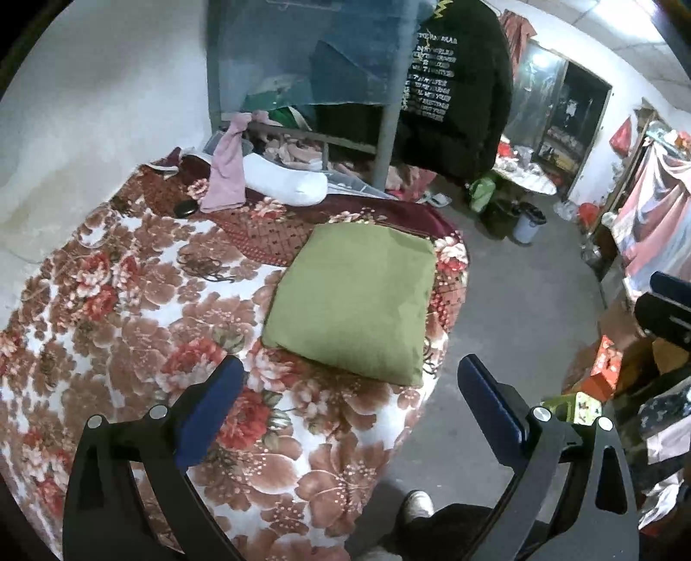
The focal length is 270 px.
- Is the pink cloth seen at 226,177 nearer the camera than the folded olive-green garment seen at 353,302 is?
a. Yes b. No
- b. No
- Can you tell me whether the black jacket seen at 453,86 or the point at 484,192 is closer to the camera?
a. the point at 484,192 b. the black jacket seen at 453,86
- b. the black jacket seen at 453,86
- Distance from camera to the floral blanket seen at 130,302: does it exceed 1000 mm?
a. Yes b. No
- b. No
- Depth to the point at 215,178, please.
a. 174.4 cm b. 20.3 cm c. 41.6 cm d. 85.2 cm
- d. 85.2 cm
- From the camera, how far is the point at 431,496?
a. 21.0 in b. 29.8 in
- b. 29.8 in
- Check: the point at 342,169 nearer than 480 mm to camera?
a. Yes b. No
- b. No
